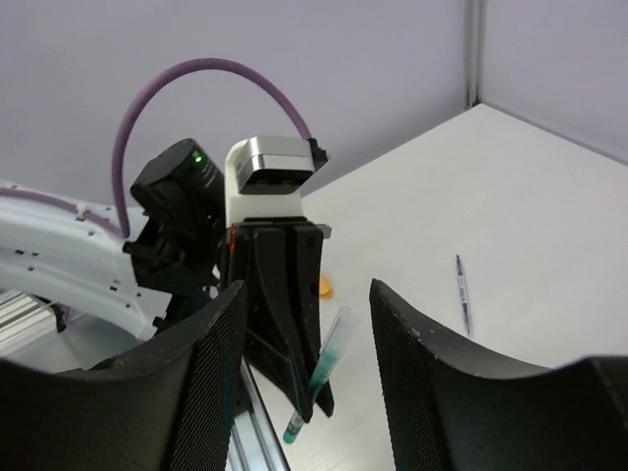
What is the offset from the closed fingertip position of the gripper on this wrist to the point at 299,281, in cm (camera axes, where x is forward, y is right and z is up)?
(10.6, -0.6, -0.9)

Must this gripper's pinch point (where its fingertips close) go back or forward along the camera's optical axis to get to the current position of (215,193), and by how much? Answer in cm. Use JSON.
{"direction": "forward", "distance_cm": 16.2}

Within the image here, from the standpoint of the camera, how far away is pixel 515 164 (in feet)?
2.352

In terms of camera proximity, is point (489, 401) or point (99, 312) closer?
point (489, 401)

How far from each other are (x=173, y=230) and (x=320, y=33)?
53.6 centimetres

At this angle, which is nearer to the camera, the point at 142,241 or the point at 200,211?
the point at 200,211

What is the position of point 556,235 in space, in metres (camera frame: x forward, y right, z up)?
(0.587, 0.377, 0.002)

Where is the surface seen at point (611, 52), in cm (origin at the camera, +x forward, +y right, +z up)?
(60.9, 47.9, 29.4)

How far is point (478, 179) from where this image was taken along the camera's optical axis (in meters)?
0.715

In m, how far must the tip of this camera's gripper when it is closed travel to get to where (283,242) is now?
0.108

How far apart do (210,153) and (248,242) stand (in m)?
0.539

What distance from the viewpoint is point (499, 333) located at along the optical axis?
0.504 m

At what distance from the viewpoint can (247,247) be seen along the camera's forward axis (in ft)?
0.821

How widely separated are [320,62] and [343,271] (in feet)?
1.312

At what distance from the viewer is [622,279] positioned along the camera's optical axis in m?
0.512

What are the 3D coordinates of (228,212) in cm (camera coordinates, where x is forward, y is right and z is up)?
(25.8, -5.7, 1.6)

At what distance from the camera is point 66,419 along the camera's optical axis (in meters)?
0.045

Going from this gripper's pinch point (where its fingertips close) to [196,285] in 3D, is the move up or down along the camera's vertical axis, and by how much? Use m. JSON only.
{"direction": "down", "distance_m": 0.026}

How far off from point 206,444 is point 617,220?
0.695 metres

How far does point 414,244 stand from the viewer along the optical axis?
644 millimetres

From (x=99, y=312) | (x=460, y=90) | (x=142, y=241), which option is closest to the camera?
(x=142, y=241)

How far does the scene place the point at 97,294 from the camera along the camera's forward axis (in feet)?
1.439

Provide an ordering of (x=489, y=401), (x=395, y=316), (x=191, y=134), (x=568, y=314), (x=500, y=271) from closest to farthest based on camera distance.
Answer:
(x=489, y=401) < (x=395, y=316) < (x=568, y=314) < (x=500, y=271) < (x=191, y=134)

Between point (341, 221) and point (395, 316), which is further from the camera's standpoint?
point (341, 221)

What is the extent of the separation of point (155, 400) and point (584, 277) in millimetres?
616

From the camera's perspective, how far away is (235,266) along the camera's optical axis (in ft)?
0.841

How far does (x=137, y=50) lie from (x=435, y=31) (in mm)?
580
